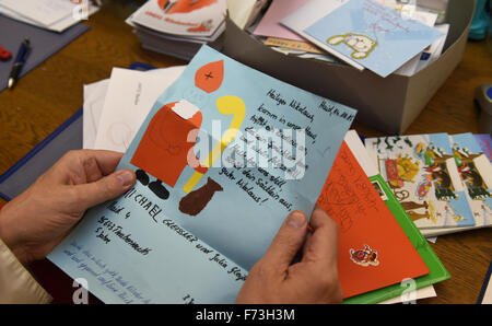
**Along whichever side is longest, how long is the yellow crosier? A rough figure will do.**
4 inches

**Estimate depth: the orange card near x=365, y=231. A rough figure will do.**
20 inches

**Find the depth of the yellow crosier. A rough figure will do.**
20 inches

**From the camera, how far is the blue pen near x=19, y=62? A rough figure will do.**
28 inches

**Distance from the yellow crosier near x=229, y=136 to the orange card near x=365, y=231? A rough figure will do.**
7 inches

